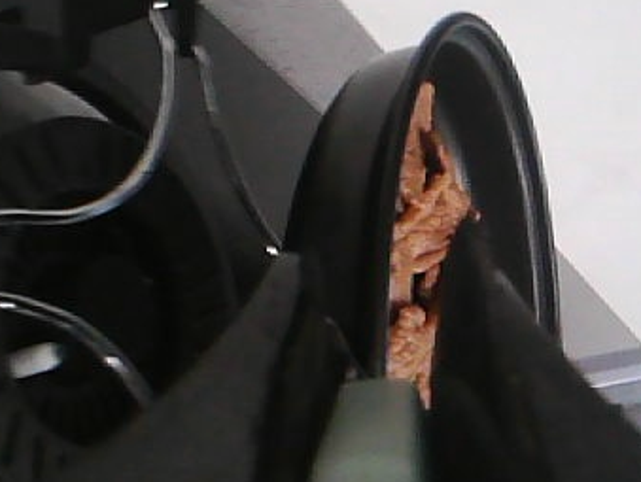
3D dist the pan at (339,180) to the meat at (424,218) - 6 cm
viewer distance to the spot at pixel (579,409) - 8 cm
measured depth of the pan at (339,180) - 16 cm
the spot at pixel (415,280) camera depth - 21 cm
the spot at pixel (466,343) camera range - 10 cm
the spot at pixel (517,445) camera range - 8 cm
